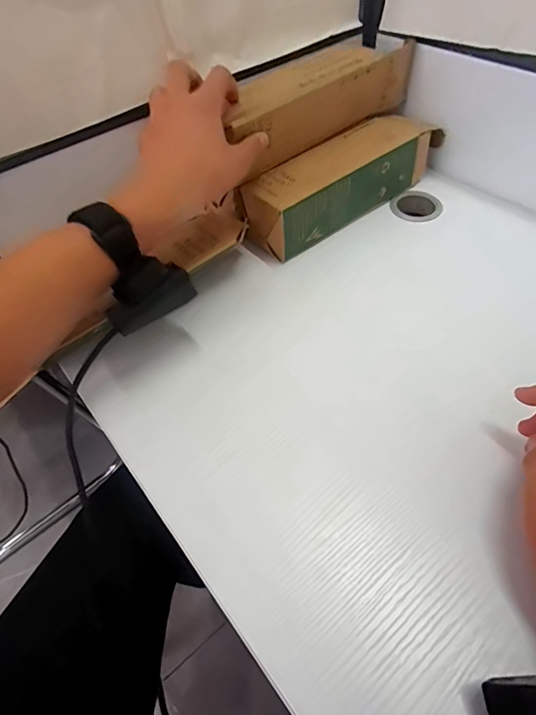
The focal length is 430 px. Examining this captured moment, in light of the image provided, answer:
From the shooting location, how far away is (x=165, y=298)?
0.350m

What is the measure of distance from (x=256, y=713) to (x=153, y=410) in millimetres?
618

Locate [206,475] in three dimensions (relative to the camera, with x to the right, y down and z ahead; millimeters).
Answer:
(-58, 112, 411)

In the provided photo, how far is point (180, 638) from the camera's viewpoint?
3.053 ft

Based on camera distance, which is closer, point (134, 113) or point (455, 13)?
point (134, 113)

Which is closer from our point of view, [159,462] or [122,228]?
[122,228]

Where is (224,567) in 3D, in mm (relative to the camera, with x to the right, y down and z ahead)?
(-38, 187, 387)

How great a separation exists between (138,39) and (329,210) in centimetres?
22.9

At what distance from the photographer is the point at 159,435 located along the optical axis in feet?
1.325

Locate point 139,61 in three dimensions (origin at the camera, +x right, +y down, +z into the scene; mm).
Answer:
(-114, -262, 385)

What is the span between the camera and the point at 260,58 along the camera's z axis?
1.532ft

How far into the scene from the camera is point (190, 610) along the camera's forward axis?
0.956 m

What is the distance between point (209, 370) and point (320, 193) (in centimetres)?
21.0

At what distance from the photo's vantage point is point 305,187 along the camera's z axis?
0.440 meters

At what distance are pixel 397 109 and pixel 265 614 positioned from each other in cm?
56.7

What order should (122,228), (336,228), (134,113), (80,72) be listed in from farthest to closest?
(336,228) > (134,113) > (80,72) > (122,228)

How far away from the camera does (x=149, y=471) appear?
395 millimetres

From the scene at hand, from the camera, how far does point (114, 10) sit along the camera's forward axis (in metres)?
0.346

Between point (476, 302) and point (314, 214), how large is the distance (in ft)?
0.728

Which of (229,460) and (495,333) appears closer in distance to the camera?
(229,460)

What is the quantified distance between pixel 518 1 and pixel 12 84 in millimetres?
568

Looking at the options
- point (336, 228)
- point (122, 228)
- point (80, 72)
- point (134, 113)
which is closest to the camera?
point (122, 228)

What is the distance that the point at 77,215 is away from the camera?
31.7 centimetres
